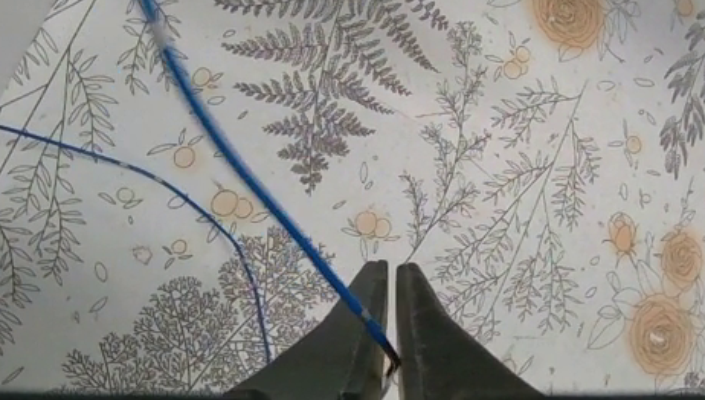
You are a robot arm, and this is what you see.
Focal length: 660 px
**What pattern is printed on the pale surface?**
It bears a print of dark leafy sprigs and ferns with orange flowers and berries.

**How far does the camera sit from the surface at [624, 289], in inches? A rough figure will do. Return JSON.**
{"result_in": 13}

**I need to know which of the flowered cloth at [606, 122] and the surface at [142, 241] is farther from the camera. Return JSON.**
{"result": "flowered cloth at [606, 122]"}

**I'm wondering how far the surface at [6, 270] is from the flowered cloth at [606, 122]. Give it in inches. A rough figure will do. Return JSON.**
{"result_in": 11}

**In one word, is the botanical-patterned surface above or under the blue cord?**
Under

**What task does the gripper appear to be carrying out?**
Handling a blue cable

